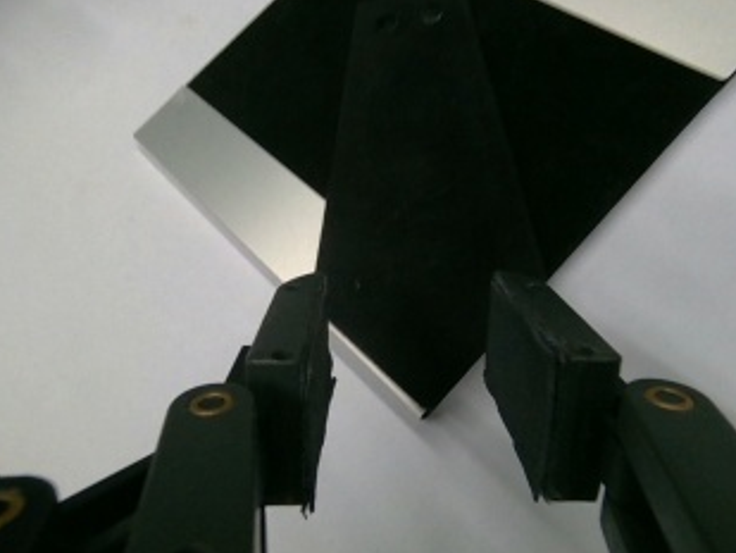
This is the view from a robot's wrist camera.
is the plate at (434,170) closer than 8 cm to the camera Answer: no
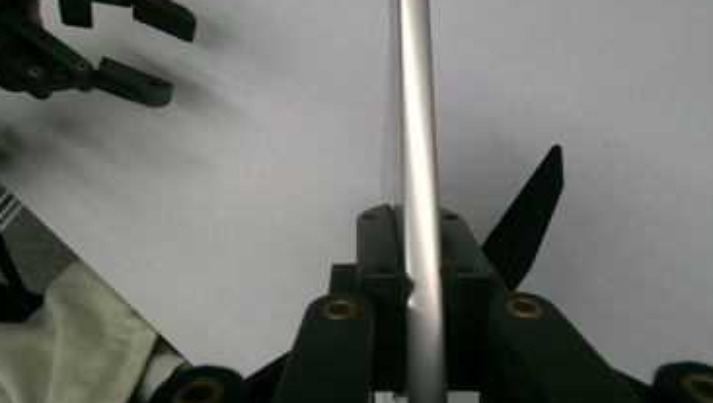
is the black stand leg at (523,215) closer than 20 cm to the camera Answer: no
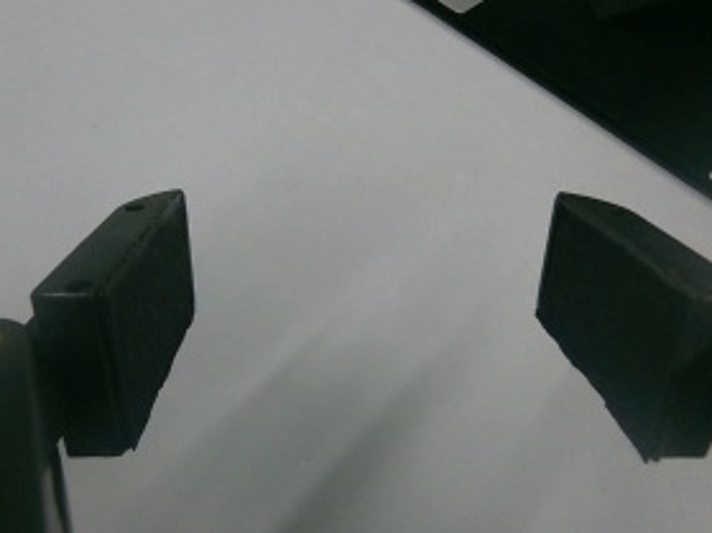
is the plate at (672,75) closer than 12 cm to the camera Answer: no
